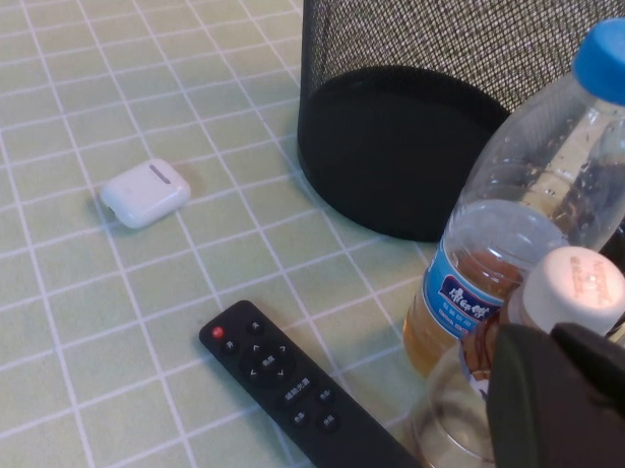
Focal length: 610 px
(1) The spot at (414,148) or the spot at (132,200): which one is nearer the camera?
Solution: the spot at (132,200)
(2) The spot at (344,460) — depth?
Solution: roughly 32 cm
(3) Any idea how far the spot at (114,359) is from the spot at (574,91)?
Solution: roughly 28 cm
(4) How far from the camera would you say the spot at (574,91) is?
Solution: roughly 22 cm
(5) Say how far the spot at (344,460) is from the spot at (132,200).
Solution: roughly 22 cm
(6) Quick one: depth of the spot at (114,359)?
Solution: roughly 36 cm
